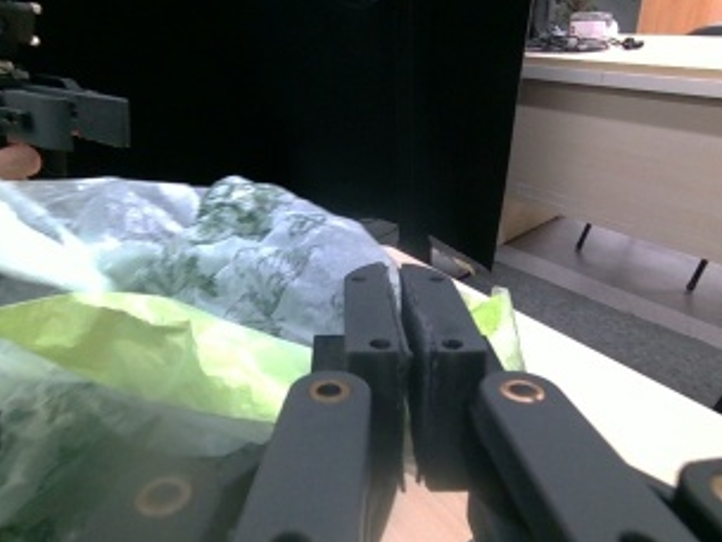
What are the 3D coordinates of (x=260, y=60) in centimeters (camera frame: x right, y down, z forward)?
(-28.7, -59.9, 146.2)

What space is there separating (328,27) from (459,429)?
1.684 m

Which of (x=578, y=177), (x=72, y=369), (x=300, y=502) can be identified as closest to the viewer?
(x=300, y=502)

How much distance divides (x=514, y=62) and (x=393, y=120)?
0.521m

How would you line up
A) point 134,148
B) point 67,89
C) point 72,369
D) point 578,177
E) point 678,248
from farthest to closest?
1. point 578,177
2. point 678,248
3. point 134,148
4. point 67,89
5. point 72,369

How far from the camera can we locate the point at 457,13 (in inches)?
55.13

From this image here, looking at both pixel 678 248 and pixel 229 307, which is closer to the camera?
pixel 229 307

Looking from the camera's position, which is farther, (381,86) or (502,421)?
(381,86)

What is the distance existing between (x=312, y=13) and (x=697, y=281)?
59.35 inches

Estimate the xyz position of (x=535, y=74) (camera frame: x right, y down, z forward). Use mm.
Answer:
(553, -621, 1645)

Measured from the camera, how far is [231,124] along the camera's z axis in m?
1.480

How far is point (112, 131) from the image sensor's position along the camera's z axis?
0.258 meters

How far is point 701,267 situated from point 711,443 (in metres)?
1.582

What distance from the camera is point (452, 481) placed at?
0.085m

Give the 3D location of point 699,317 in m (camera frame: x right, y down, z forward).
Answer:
(1.047, 0.143, 1.611)

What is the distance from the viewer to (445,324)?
0.287 ft

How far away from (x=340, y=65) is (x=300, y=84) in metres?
0.161

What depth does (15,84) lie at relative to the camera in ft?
0.950

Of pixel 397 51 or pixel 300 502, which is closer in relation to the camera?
pixel 300 502

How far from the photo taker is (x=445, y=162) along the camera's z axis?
5.405ft

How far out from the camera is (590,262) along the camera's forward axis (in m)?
1.957

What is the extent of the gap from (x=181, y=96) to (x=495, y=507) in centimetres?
145.5

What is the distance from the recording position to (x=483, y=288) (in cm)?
185.6
